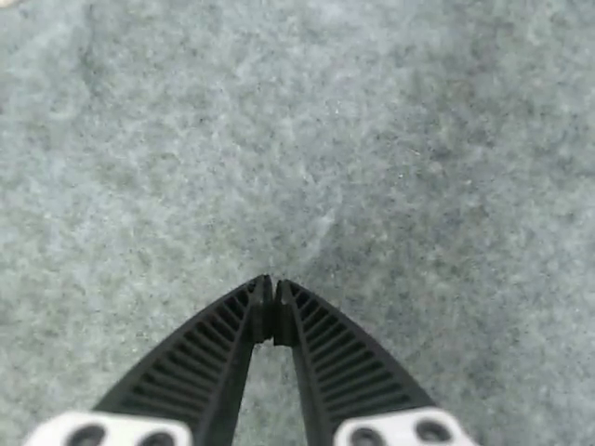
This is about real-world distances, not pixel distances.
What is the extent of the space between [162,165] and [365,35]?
0.270 ft

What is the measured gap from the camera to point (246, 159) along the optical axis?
0.141 m

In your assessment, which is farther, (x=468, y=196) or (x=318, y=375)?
(x=468, y=196)

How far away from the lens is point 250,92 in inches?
5.63

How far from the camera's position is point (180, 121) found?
14.3 cm

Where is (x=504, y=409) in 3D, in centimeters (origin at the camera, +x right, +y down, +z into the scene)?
(6.2, 5.8, 13.1)

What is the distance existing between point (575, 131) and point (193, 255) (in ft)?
0.437

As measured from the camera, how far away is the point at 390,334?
0.134m

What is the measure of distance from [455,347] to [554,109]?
0.086 meters

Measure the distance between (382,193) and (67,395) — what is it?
0.393 ft

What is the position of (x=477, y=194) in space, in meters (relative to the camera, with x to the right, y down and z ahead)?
(0.056, -0.010, 0.138)

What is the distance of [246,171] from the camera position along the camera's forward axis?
14.0 cm

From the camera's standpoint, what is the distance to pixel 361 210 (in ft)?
0.453

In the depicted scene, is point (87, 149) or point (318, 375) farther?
point (87, 149)

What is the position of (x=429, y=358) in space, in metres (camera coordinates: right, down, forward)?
(0.039, 0.042, 0.132)

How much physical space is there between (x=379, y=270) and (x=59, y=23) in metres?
0.140

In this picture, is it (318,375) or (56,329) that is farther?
(56,329)

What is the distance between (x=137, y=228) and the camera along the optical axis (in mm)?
139

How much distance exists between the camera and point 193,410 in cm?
8.1

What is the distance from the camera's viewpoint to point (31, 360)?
134 millimetres

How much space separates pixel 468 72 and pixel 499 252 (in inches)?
2.43
